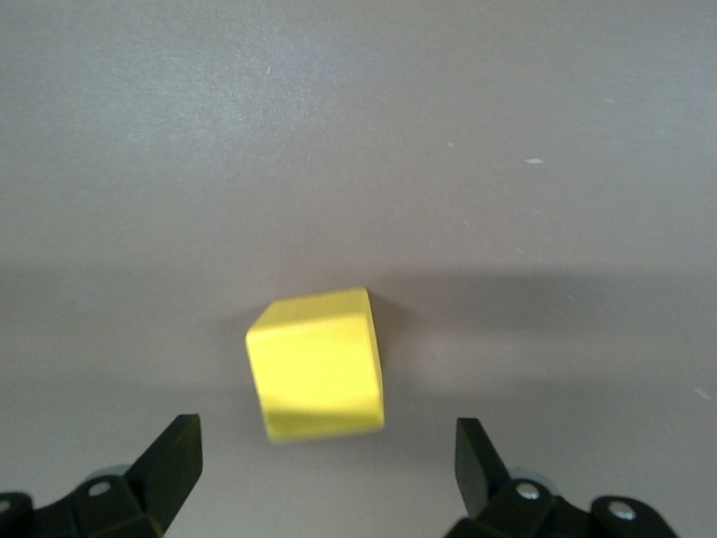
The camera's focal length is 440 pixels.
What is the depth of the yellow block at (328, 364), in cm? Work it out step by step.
True span: about 4.9 cm
Edge pixels: (253, 377), (378, 357)
Span in the image = sqrt((378 - 253)^2 + (377 - 357)^2) = 127 px
Distance = focal length * true span / span in the image = 440 * 4.9 / 127 = 17.0 cm
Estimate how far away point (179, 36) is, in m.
0.195
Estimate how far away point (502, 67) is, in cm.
19.4
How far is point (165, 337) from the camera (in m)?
0.220
